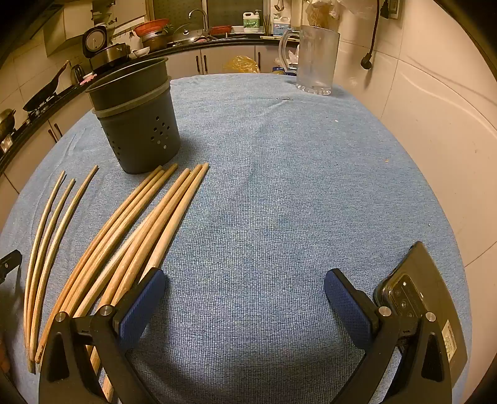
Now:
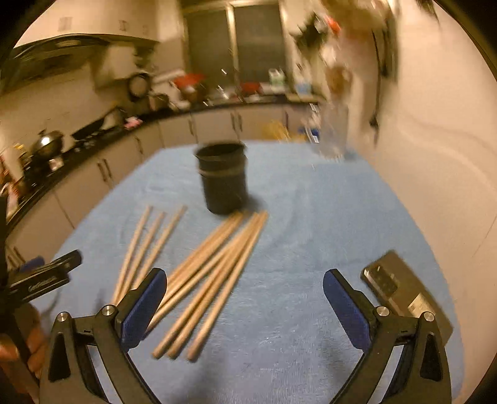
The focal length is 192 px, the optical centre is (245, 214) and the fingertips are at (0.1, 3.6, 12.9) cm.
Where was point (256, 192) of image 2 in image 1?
[197, 131]
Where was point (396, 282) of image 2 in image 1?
[426, 305]
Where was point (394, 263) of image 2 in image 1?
[423, 273]
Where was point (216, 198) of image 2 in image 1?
[126, 150]
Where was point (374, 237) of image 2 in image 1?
[381, 211]
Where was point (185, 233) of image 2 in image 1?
[86, 212]
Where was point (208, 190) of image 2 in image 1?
[115, 140]
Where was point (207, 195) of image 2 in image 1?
[114, 147]
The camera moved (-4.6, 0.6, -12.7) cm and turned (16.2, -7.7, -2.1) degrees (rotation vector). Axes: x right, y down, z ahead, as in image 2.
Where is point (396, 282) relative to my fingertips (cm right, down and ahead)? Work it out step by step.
In image 1: (426, 305)
Lens distortion: too large to triangulate
Depth ≈ 16.3 cm
Right of the camera ≈ 18.1 cm
Down from the camera ≈ 8.1 cm
From the fingertips = (right, down, depth) - fingertips = (18.1, 8.1, 16.3) - (0.1, 3.6, 12.9) = (18.0, 4.5, 3.4) cm
Would closing now pinch that exact spot? no
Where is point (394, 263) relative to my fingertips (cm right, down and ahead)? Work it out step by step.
In image 1: (423, 273)
Lens distortion: too large to triangulate
Depth ≈ 18.5 cm
Right of the camera ≈ 19.2 cm
Down from the camera ≈ 6.4 cm
From the fingertips = (right, down, depth) - fingertips = (19.2, 6.4, 18.5) - (0.1, 3.6, 12.9) = (19.1, 2.8, 5.6) cm
Would closing now pinch that exact spot? no
